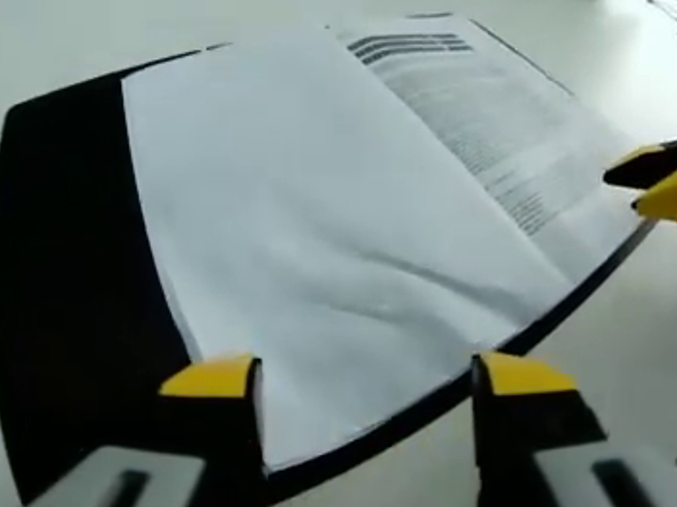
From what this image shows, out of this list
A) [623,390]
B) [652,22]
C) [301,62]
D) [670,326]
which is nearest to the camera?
[623,390]

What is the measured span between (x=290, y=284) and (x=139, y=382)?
86 millimetres

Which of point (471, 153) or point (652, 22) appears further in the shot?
point (652, 22)

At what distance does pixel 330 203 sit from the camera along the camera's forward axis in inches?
8.73

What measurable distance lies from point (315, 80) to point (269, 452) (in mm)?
250

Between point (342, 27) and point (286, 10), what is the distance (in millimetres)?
77

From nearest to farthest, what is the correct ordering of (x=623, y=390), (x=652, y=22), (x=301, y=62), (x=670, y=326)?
(x=623, y=390) < (x=670, y=326) < (x=301, y=62) < (x=652, y=22)

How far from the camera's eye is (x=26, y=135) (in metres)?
0.230

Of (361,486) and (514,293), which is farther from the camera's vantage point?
(514,293)

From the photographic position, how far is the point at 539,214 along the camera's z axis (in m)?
0.227

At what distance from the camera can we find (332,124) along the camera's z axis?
0.844 feet

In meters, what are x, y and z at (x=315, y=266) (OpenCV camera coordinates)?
(-0.011, 0.007, 0.200)

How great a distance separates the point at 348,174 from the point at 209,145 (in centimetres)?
9.0

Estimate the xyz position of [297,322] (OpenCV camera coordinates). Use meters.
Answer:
(-0.019, 0.032, 0.184)

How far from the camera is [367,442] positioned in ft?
0.526

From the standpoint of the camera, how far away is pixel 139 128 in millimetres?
244

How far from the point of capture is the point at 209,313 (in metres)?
0.182

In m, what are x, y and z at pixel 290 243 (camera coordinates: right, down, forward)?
(-0.024, -0.005, 0.206)

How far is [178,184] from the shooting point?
222mm

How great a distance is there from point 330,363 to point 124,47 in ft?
1.077

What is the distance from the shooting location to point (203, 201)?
0.216m

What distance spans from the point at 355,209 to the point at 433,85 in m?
0.143

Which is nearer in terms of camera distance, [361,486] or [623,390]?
[361,486]
